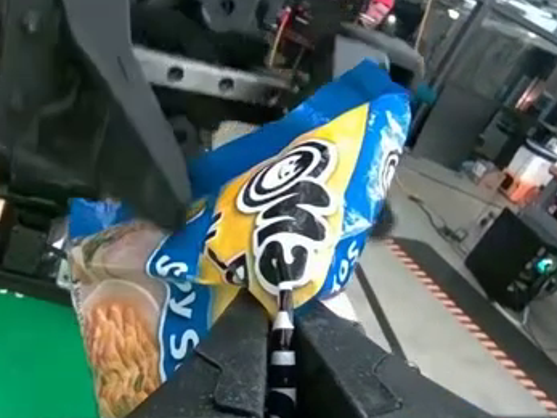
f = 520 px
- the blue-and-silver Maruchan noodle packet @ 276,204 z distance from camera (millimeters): 111
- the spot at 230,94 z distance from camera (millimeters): 189
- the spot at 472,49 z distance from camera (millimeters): 4841
